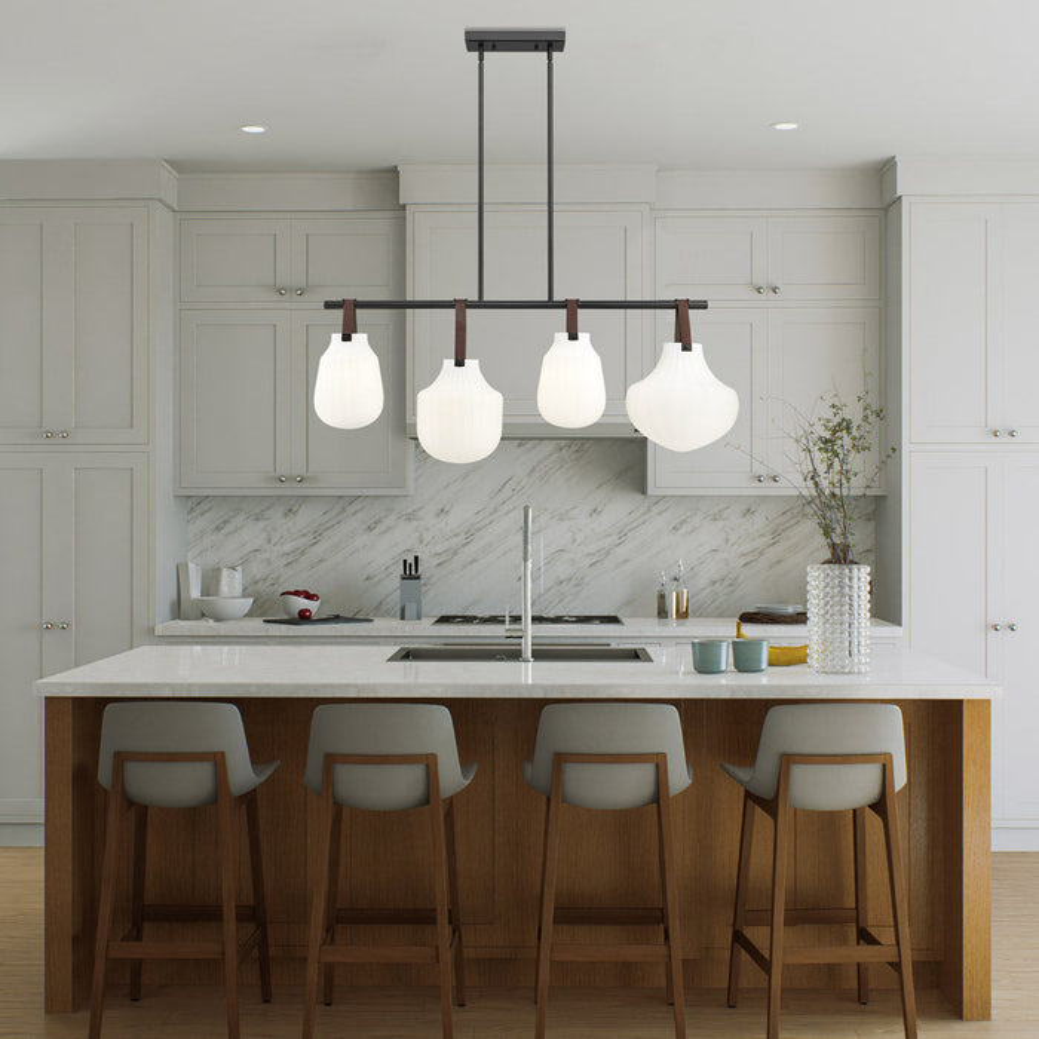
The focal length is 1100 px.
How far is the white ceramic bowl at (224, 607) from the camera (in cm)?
473.8
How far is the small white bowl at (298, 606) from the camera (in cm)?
478.9
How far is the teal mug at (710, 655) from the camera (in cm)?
302.1
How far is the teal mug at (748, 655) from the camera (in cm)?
305.1
